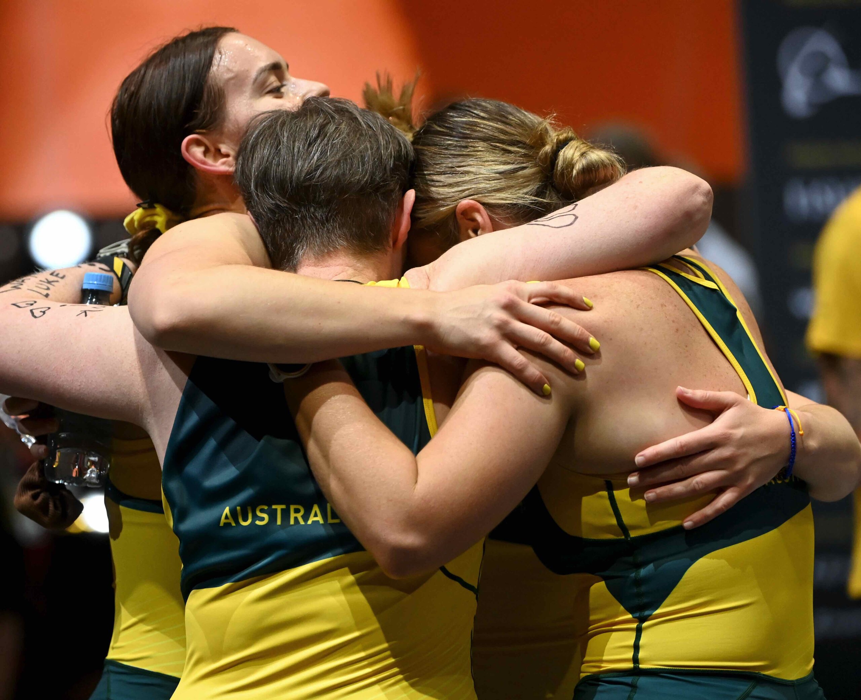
Quick check: how far is the green and yellow singlet @ 679,568 from the yellow hair scrunchie @ 151,219 in centimeters? Use a full sentence.
The distance from the green and yellow singlet @ 679,568 to the yellow hair scrunchie @ 151,219 is 74 centimetres.
Depth to the blonde woman with hair bun @ 586,503, please. [centimeters] Use a full sentence.
From the viewpoint of this photo, the blonde woman with hair bun @ 586,503 is 126 centimetres away.
Of the clear plastic water bottle @ 78,429 and the green and yellow singlet @ 679,568, which lies nearer to the camera? Use a full sentence.
Comparing how far the clear plastic water bottle @ 78,429 and the green and yellow singlet @ 679,568 are from the camera, the nearer is the green and yellow singlet.
How far into the scene is the yellow hair scrunchie @ 151,219, counting from the camera in centimeters? Use a full sentence.
The yellow hair scrunchie @ 151,219 appears at a camera distance of 157 centimetres.
At what distance from the camera does the spot at pixel 138,500 appear in centimeters? Use a full sentence.
The distance between the lens and the spot at pixel 138,500 is 149 centimetres.
The clear plastic water bottle @ 78,429 is how far from the blonde woman with hair bun @ 586,503 in centimeters? Reply in plain English.
Straight-line distance, the blonde woman with hair bun @ 586,503 to the clear plastic water bottle @ 78,429: 58 centimetres.
How much is the distance from the spot at pixel 633,251 to the spot at pixel 138,500 in centimeters? Use a full sentence.
The straight-line distance between the spot at pixel 633,251 and the spot at pixel 138,500 is 62 centimetres.
What's the as-the-crow-flies distance from the spot at pixel 381,159 to the spot at pixel 450,269 in centimeters? Use a full sentence.
A straight line from the spot at pixel 381,159 to the spot at pixel 450,269 would be 13 centimetres long.
